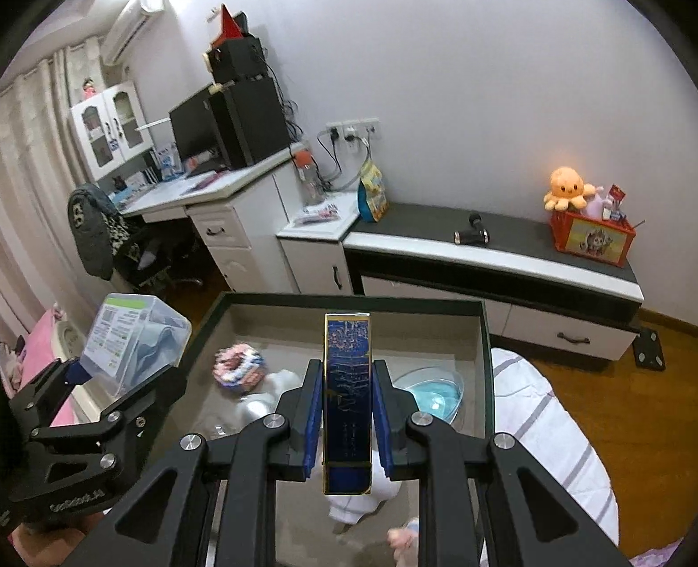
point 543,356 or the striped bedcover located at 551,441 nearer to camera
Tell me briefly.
Closer: the striped bedcover located at 551,441
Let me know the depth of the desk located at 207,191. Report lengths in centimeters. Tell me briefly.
Maybe 88.7cm.
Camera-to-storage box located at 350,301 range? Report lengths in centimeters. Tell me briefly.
Roughly 26.1cm.
